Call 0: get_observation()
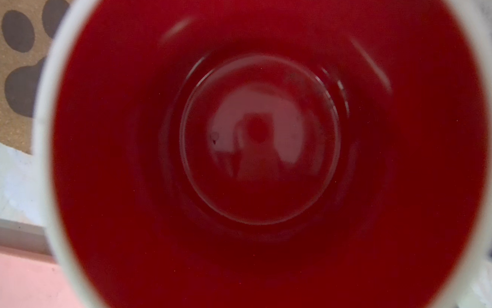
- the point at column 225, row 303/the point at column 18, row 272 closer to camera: point at column 225, row 303
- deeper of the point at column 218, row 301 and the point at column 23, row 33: point at column 23, row 33
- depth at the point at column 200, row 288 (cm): 7.0
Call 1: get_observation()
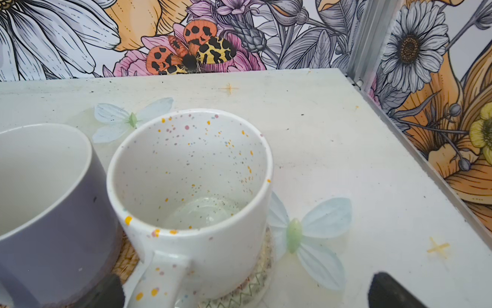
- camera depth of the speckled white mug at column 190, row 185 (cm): 21.1
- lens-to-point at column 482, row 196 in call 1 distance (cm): 29.5
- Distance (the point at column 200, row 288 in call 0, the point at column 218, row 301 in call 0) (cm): 0.6
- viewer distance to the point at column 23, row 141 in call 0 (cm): 16.0
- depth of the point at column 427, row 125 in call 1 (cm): 35.5
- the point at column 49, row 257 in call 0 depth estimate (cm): 16.6
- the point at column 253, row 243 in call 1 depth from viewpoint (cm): 14.0
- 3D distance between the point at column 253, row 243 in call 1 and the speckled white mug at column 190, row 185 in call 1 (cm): 8.9
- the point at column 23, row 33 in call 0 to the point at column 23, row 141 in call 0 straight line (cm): 6.2
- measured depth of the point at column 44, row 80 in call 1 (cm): 38.4
